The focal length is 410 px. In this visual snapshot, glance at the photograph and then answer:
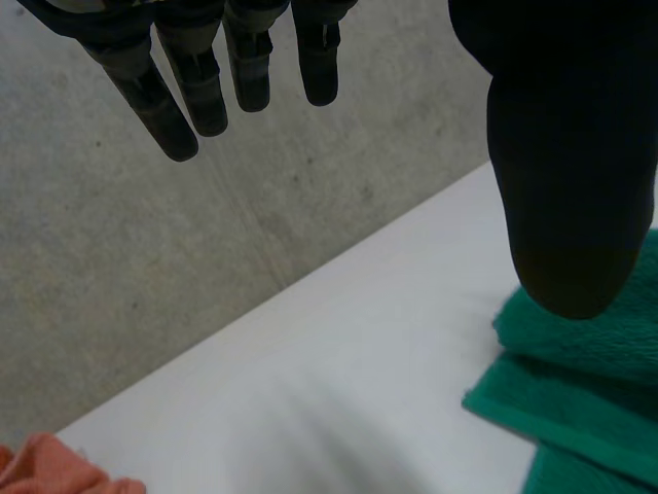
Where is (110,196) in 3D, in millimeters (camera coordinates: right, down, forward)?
(-301, -75, 551)

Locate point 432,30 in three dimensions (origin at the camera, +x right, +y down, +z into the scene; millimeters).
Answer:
(194, -417, 760)

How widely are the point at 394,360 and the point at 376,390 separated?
3.9cm

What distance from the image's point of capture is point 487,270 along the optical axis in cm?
45.3

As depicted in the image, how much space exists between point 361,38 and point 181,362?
606 millimetres

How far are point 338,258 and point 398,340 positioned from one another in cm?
31.1

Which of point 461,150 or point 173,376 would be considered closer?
point 173,376

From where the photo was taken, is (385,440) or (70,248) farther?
(70,248)

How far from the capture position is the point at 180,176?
588 mm

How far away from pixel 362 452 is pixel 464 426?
74mm

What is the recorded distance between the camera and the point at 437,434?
0.273 metres

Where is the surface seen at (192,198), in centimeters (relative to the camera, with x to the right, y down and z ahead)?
(-20.4, -7.8, 60.0)

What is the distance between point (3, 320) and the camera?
1.685 ft

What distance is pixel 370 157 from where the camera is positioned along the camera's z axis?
2.392 feet

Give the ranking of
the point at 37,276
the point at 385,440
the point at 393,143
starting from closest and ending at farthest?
1. the point at 385,440
2. the point at 37,276
3. the point at 393,143

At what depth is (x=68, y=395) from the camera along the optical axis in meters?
0.554

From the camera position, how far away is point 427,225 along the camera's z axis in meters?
0.663

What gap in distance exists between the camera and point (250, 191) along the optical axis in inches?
25.11

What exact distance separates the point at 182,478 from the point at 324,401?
0.137 meters

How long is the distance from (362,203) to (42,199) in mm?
481

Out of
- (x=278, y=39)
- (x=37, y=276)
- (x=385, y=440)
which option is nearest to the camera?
(x=385, y=440)

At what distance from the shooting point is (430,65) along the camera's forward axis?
76.5 centimetres

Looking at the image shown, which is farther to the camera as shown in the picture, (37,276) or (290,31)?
(290,31)
